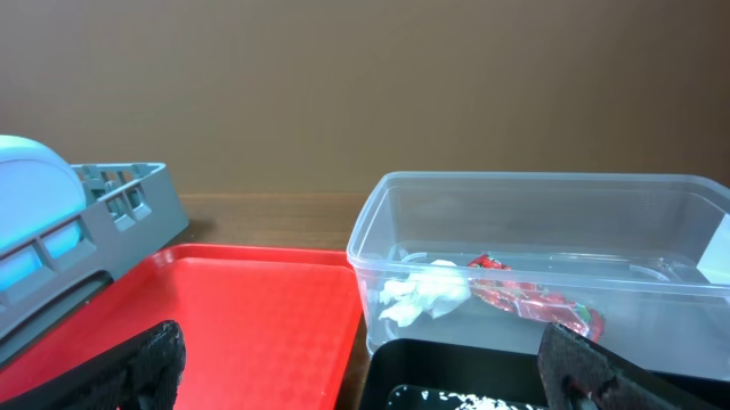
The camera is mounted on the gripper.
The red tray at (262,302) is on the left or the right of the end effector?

Hmm, left.

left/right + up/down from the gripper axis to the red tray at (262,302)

You'd move 10.7 cm left and 18.8 cm down.

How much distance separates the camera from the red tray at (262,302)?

Looks like 39.4 cm.

